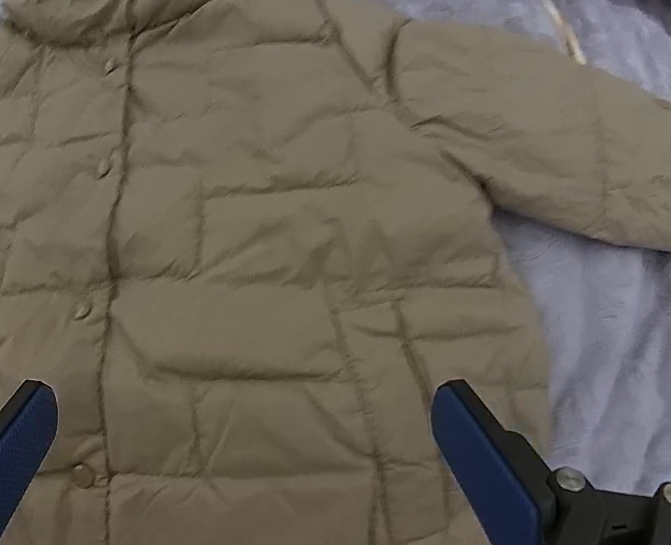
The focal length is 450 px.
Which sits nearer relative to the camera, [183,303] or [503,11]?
[183,303]

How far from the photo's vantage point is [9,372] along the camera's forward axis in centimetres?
22.9

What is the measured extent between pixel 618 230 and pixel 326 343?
0.23 metres

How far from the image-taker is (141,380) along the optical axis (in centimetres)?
23.4

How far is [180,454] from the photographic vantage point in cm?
22.4

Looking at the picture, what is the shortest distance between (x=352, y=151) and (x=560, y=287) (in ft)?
0.57

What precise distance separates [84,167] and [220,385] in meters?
0.17

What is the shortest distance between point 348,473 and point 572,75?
34.1 cm

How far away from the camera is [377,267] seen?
0.26 m

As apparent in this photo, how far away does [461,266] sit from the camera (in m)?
0.27

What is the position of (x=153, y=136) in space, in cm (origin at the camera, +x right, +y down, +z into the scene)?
(-11.7, -9.0, 26.8)

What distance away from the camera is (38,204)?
0.844ft

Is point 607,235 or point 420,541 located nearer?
point 420,541

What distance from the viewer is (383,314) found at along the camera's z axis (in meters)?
0.26

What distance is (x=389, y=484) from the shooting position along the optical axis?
23.2 cm

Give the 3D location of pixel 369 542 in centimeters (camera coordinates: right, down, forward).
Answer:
(2.6, 15.1, 22.2)

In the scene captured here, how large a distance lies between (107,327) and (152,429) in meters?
0.07

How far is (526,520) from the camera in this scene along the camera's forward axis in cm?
7.0

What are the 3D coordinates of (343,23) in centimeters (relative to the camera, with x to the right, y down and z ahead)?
(1.4, -18.7, 30.5)

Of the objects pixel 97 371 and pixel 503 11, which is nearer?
pixel 97 371

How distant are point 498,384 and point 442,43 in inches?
9.45
